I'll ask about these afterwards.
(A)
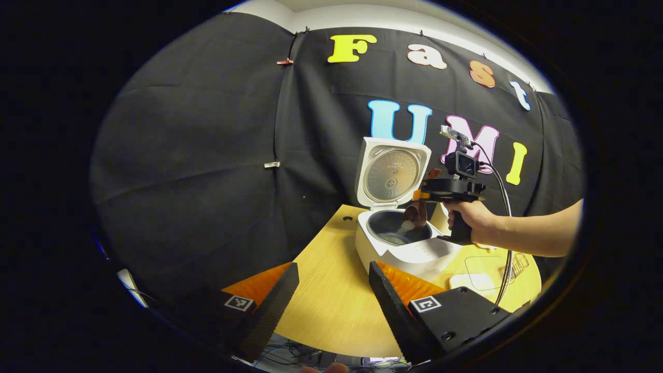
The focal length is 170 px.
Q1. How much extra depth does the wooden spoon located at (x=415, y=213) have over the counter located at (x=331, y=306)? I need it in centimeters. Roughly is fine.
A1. Approximately 11 centimetres.

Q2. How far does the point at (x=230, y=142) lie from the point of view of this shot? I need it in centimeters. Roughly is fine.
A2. 59 centimetres.

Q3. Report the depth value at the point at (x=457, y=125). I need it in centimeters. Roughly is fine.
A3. 61 centimetres.

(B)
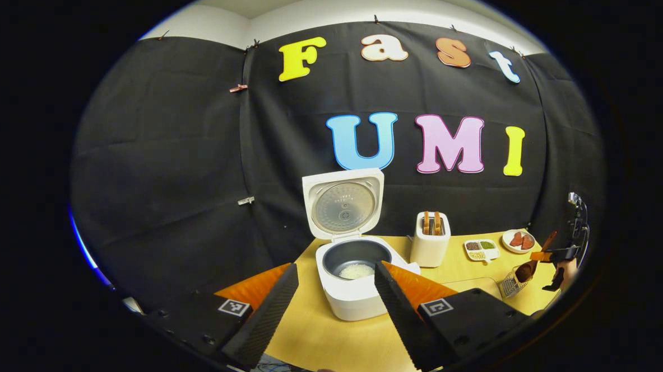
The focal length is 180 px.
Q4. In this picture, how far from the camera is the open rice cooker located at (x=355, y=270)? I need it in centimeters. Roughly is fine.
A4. 54 centimetres or so.

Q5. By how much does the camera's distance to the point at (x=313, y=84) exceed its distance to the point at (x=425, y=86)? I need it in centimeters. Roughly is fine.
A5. 15 centimetres, approximately.

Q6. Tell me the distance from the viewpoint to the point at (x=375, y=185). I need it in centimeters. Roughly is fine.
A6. I'd say 51 centimetres.

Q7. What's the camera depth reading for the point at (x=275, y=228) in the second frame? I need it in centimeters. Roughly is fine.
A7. Roughly 103 centimetres.

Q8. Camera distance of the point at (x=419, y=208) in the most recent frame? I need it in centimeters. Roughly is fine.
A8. 78 centimetres.

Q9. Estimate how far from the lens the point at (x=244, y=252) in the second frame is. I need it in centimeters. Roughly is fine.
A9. About 88 centimetres from the camera.

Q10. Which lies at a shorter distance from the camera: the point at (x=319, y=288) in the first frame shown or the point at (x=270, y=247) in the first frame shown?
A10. That would be the point at (x=319, y=288) in the first frame shown.

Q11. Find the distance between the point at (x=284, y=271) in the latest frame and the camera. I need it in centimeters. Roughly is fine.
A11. Depth: 12 centimetres.

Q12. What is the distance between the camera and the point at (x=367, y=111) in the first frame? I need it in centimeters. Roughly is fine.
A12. Maybe 74 centimetres.

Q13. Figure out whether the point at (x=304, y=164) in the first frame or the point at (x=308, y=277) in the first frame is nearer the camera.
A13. The point at (x=308, y=277) in the first frame is nearer the lens.

